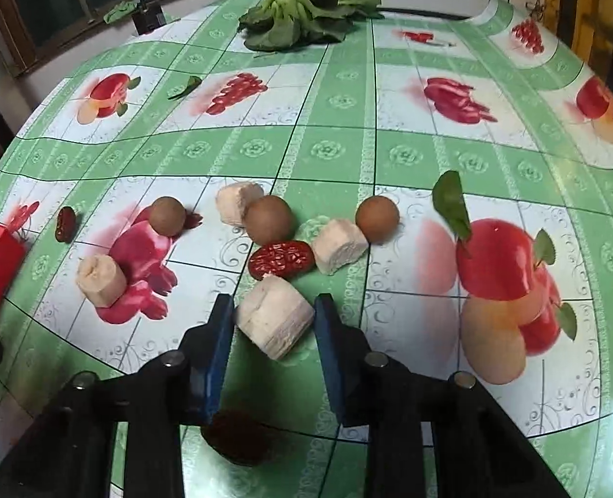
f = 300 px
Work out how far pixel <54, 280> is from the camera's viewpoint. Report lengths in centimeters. About 15.1 centimeters.
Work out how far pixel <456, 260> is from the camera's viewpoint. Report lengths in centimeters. About 13.7 centimeters.
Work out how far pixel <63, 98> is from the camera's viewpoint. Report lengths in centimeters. About 27.9 centimeters.
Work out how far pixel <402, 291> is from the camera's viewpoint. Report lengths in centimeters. About 13.2 centimeters.
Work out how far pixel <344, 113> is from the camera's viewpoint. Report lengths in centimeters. About 21.5 centimeters.
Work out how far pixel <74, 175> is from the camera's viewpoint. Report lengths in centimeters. About 22.5 centimeters.
